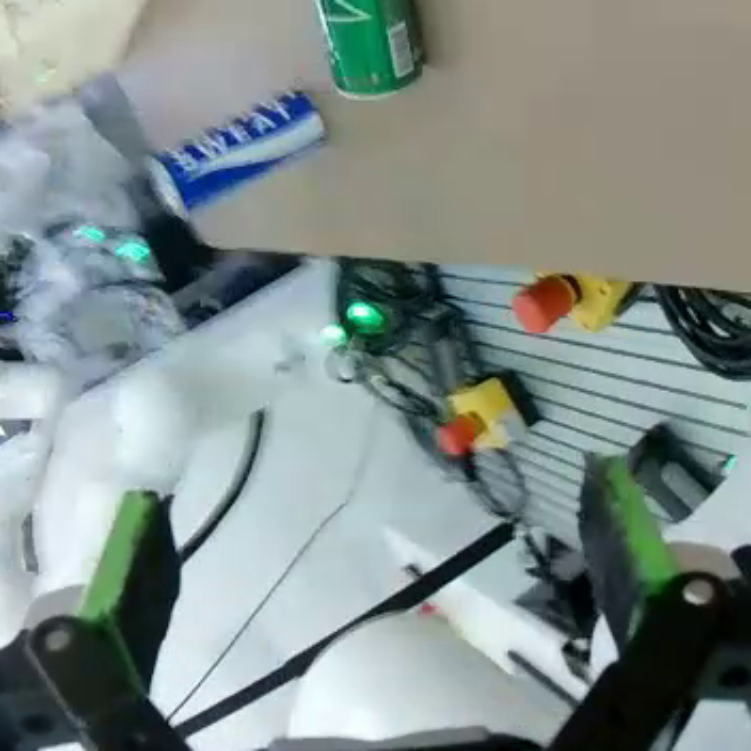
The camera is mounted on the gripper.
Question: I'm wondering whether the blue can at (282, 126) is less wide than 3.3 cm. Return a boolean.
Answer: false

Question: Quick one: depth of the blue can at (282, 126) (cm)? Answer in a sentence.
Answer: The blue can at (282, 126) appears at a camera distance of 58.3 cm.

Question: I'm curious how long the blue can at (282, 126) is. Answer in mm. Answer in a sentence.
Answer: The longest measurement of the blue can at (282, 126) is around 136 mm.

